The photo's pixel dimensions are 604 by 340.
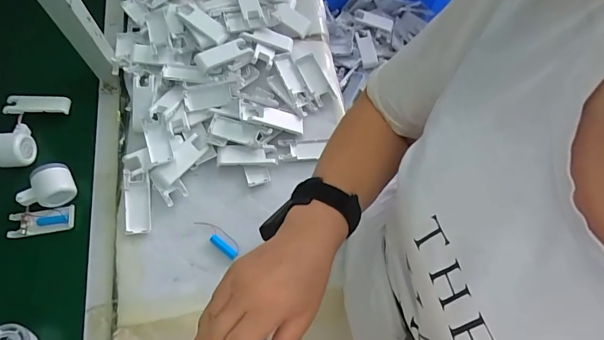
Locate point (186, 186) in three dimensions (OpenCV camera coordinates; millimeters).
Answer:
(-194, 27, 634)

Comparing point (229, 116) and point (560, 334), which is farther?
point (229, 116)

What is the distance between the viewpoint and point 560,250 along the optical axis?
8.49 inches

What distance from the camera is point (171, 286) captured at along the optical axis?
58.7 cm

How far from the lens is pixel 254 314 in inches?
11.02

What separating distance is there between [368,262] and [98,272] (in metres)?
0.42

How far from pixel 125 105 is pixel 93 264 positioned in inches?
11.40

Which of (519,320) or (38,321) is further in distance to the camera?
(38,321)

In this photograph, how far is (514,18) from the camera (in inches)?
9.53

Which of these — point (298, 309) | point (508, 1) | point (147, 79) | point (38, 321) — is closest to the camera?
point (508, 1)

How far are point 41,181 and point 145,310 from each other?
261 mm

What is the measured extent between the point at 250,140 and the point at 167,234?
205 millimetres

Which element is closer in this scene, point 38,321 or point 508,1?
point 508,1

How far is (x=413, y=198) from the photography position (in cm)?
29.5

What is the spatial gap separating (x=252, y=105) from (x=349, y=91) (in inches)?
13.57

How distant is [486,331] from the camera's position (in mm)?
242

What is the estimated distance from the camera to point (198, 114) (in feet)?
2.17

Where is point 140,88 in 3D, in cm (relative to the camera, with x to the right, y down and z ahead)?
(-28.9, -14.5, 66.2)

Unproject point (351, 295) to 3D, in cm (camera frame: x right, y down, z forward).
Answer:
(6.3, 16.4, 50.8)

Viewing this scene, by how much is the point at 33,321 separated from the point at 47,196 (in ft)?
0.62

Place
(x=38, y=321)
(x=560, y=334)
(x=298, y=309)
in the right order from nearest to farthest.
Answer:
(x=560, y=334) → (x=298, y=309) → (x=38, y=321)

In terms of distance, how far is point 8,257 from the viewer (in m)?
0.57

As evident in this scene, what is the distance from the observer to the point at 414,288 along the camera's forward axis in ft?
0.98
